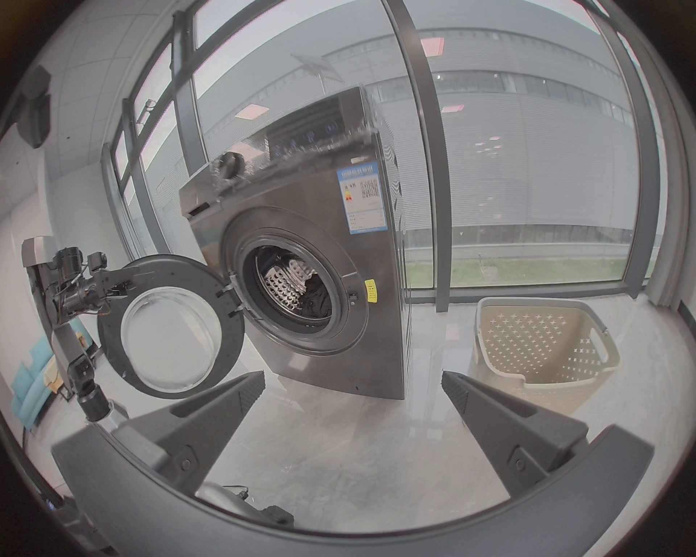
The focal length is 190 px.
Guess how far the spot at pixel x=245, y=306 is from the lens. In centimetres, please. Return JSON.
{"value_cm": 56.1}

which one is more distant the spot at pixel x=359, y=283 or the spot at pixel x=464, y=316
Return JSON.
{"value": "spot at pixel x=464, y=316"}

How far off is the spot at pixel x=375, y=262 from whoever took this picture (centimetres)? Return JSON.
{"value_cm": 34.2}

What's the spatial distance between the spot at pixel x=464, y=316 and the spot at pixel x=245, y=306 (centimetres)? Return JSON.
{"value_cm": 96.8}

Of the two, the spot at pixel x=474, y=303 and the spot at pixel x=276, y=326, which is closest to the camera? Return JSON.
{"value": "spot at pixel x=276, y=326"}

Please determine how far apart the spot at pixel x=276, y=326 and the spot at pixel x=359, y=283 are. In centimetres, please. Return JSON.
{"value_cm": 34.2}

Looking at this photo, what's the depth of the spot at pixel x=480, y=145 (centimetres)? Return JSON.
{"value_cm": 59.1}

